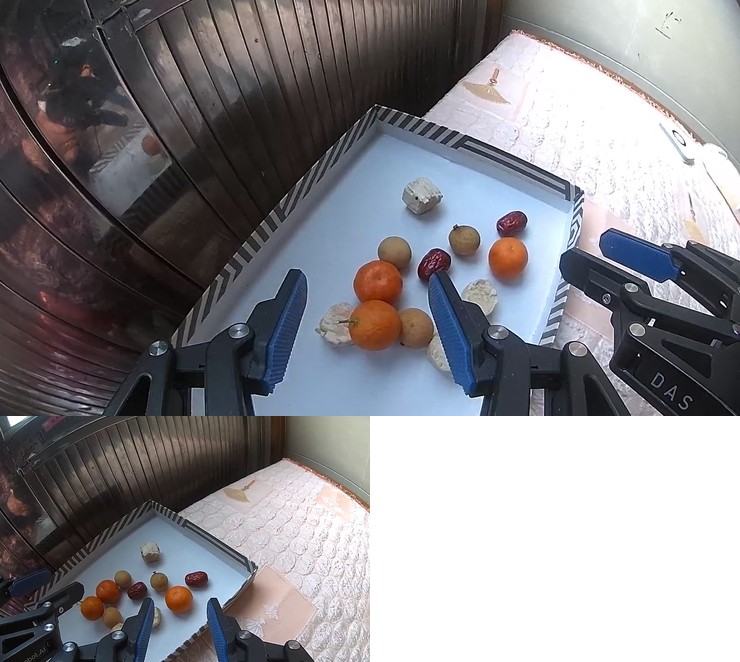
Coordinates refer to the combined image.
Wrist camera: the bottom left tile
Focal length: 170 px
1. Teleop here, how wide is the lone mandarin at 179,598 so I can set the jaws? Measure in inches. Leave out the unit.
1.3
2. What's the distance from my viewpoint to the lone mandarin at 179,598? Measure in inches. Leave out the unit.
7.3
